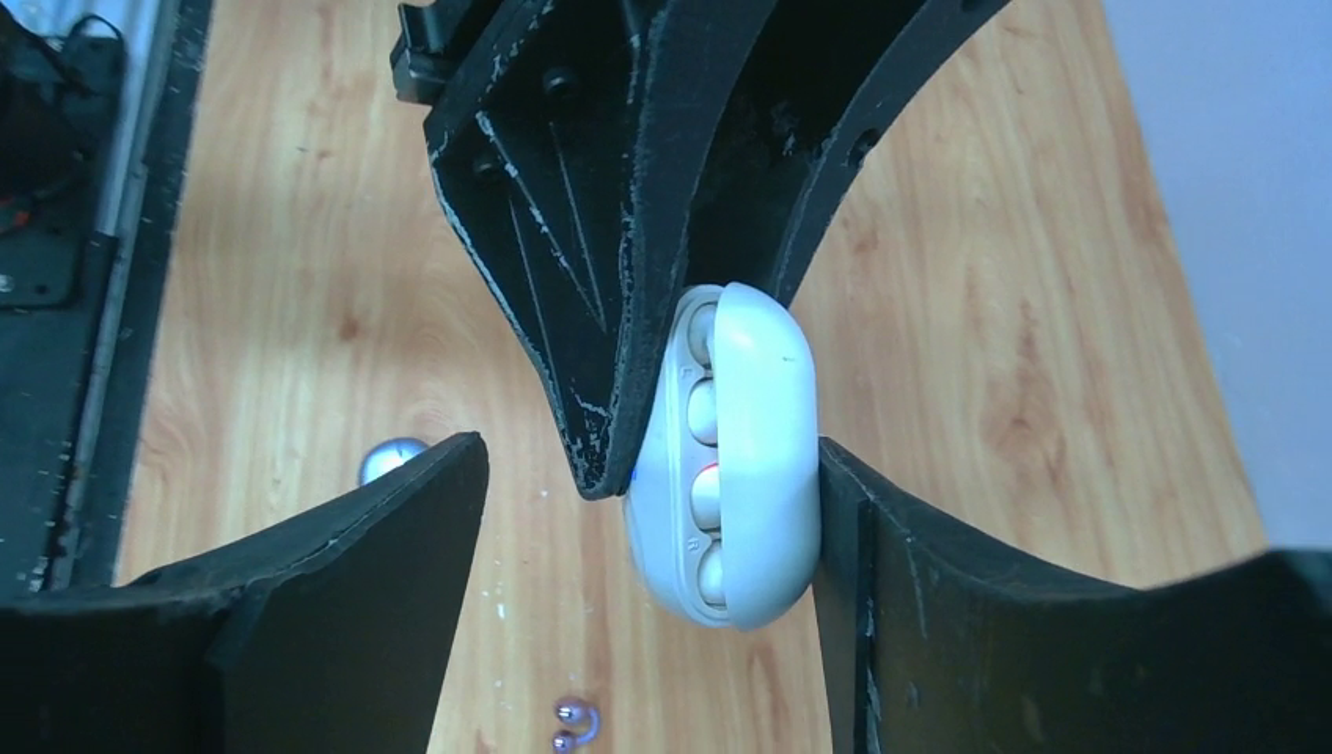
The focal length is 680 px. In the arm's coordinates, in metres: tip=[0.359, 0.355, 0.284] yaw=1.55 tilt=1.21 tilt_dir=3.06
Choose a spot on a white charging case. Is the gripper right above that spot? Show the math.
White charging case: at (737, 456)
Spot straight below the gripper: (632, 454)
Error right in the picture ≈ 0.016 m
Error up in the picture ≈ -0.006 m
Picture right, in the arm's axes = (cos(yaw), sin(yaw)) = (cos(1.55), sin(1.55)) = (0.021, 1.000)
Picture up, in the arm's axes = (-sin(yaw), cos(yaw)) = (-1.000, 0.021)
Move = error right × picture right + error up × picture up = 0.016 × (0.021, 1.000) + (-0.006) × (-1.000, 0.021) = (0.006, 0.016) m
New position = tip + move = (0.359, 0.355) + (0.006, 0.016) = (0.365, 0.371) m
Length of the move = √(0.006² + 0.016²) = 0.017 m
Lined up (within 0.02 m)? 0.017 < 0.02, so yes
